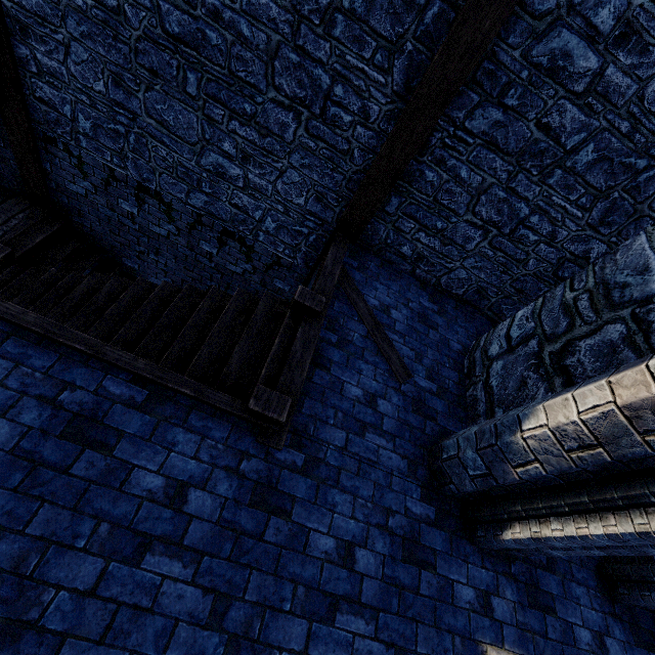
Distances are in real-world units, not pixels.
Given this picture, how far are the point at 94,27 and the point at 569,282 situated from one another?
6.45 m

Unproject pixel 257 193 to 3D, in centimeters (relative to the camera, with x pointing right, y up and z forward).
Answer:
(-108, 206, 505)

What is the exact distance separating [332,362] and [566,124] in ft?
12.1

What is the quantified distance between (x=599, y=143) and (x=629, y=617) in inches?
209

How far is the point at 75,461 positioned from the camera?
236 cm

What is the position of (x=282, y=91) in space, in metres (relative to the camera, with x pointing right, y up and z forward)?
(-0.54, 2.85, 3.96)

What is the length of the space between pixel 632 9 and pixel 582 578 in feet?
18.7

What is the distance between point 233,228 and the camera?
5.64 meters

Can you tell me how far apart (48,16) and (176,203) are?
242 cm

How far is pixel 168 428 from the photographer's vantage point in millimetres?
2727

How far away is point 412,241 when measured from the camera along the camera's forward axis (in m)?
5.04

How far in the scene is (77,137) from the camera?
16.5ft

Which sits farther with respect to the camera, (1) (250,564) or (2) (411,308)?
(2) (411,308)

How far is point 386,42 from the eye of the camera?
135 inches

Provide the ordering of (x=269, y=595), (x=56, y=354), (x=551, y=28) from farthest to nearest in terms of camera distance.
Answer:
(x=551, y=28)
(x=56, y=354)
(x=269, y=595)

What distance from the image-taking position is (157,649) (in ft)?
6.72

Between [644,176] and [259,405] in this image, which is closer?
[259,405]

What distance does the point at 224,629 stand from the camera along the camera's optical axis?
2.22 metres

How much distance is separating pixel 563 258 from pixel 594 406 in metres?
3.23

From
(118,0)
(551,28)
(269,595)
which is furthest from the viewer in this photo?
(118,0)

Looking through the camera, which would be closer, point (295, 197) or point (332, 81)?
point (332, 81)

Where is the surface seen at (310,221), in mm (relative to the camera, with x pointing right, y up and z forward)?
(-268, 1680, 5195)

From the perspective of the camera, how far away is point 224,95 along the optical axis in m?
4.14
